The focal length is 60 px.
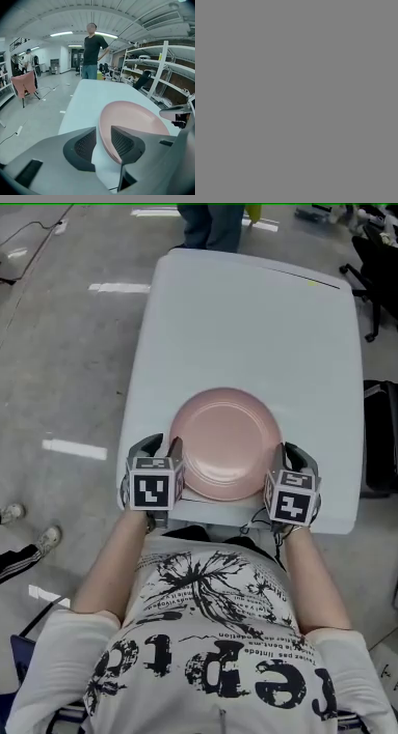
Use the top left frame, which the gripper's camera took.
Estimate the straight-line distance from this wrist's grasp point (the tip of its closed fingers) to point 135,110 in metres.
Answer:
0.20

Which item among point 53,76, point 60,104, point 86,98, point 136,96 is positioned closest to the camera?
point 86,98

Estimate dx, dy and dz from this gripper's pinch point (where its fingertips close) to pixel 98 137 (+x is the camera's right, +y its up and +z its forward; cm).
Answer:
(-2.1, -7.3, 4.9)

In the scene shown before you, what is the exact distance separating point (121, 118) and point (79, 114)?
6.82 inches

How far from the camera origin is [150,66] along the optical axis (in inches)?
60.19

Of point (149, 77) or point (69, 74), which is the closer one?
point (149, 77)

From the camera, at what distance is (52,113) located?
111.0 centimetres

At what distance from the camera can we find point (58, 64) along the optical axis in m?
4.05

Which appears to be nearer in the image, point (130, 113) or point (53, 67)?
point (130, 113)

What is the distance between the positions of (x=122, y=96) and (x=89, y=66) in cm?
98.7

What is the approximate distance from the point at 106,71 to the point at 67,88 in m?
2.96

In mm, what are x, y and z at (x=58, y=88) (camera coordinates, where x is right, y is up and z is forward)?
(-1613, 360, 2138)

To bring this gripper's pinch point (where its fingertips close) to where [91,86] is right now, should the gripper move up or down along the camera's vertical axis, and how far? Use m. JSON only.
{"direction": "up", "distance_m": 0.146}

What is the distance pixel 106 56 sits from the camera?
5.38 meters

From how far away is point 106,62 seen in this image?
5.68m

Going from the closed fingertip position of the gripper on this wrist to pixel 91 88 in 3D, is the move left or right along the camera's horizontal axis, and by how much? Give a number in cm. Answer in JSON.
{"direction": "left", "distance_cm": 6.7}

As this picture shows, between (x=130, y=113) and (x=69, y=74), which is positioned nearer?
(x=130, y=113)

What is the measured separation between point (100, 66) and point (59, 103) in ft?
19.94

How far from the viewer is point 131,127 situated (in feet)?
0.60

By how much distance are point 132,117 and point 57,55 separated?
20.002 ft

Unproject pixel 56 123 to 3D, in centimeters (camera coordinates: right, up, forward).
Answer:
(-78.5, -49.2, 92.3)

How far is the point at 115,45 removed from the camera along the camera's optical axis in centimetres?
370.0

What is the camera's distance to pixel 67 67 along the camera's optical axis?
5548mm

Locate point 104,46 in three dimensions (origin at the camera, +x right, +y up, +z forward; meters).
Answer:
(0.118, 0.971, 0.879)

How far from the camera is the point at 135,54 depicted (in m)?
1.97

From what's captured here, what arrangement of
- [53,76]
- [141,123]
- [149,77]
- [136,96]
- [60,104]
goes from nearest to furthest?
[141,123]
[136,96]
[149,77]
[60,104]
[53,76]

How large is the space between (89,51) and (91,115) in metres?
1.19
